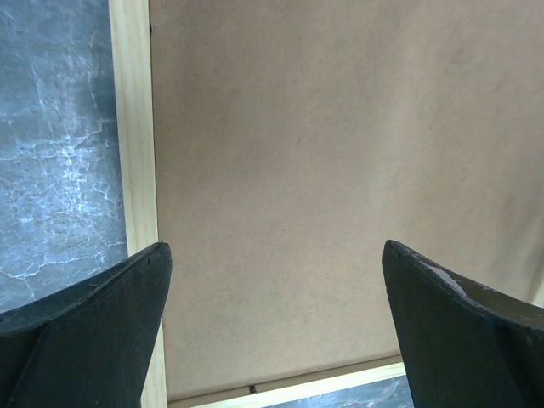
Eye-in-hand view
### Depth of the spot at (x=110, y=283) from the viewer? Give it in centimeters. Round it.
About 10 centimeters from the camera.

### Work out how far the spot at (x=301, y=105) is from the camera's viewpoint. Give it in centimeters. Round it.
Depth: 20 centimeters.

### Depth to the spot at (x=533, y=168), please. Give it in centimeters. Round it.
Roughly 26 centimeters.

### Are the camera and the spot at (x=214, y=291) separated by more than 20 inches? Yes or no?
No.

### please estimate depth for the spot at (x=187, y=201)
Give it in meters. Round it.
It's roughly 0.20 meters from the lens.

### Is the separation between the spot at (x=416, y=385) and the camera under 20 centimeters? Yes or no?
Yes.

